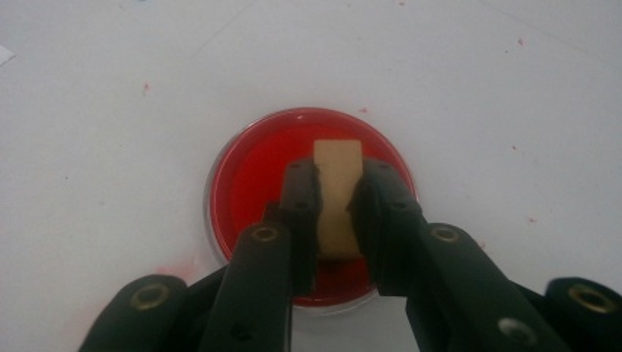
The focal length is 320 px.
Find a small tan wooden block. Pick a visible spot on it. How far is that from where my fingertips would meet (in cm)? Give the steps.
Where the fingertips would meet: at (335, 200), depth ≈ 11.2 cm
Small tan wooden block: at (338, 154), depth ≈ 10.0 cm
Forward = object depth - fingertip depth = 10.0 - 11.2 = -1.2 cm
Right of the fingertips ≈ 0.0 cm
Down from the fingertips ≈ -1.5 cm
Total distance = sqrt(forward^2 + right^2 + down^2) = sqrt((-1.2)^2 + 0.0^2 + (-1.5)^2) = 1.9 cm
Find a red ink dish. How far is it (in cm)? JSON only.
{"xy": [273, 143], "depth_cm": 12.5}
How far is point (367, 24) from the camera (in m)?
0.174
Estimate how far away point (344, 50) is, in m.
0.165
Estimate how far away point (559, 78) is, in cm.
17.2
